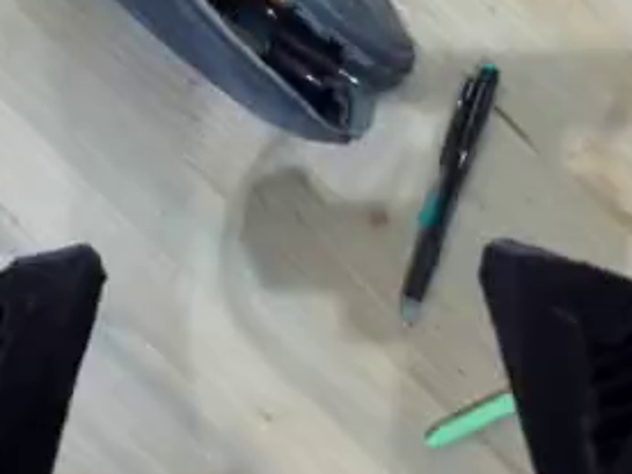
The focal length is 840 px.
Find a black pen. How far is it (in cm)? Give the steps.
Location: (475, 97)
Edges: (403, 320), (488, 64)
Size in pixels = √((488 − 403)² + (320 − 64)²) = 270 px
Physical size ≈ 14.3 cm
Distance from the camera = focal length × physical size ÷ size in pixels = 840 × 14.3 ÷ 270 = 44.5 cm
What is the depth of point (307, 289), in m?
0.461
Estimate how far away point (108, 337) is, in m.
0.479
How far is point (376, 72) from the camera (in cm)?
38.3
